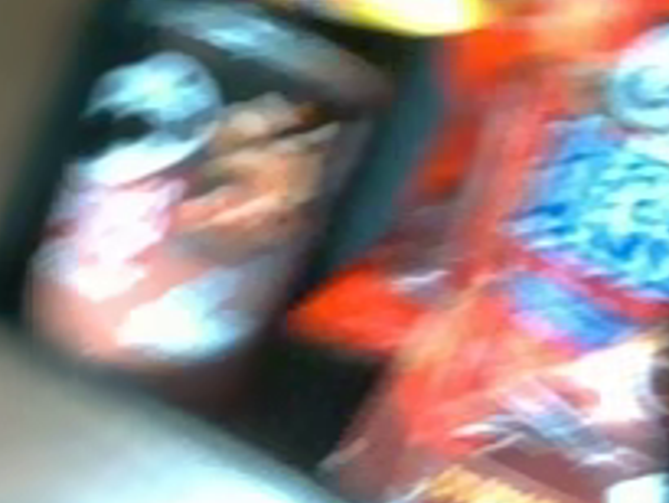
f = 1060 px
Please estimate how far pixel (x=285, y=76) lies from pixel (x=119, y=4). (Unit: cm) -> 5.4 centimeters
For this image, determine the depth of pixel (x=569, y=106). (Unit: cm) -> 22.4 centimeters
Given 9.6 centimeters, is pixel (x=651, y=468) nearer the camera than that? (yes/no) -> No
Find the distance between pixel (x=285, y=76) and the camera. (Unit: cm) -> 28.7 centimeters
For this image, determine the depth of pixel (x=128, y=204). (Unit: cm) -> 28.9 centimeters
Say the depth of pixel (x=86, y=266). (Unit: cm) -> 29.1 centimeters
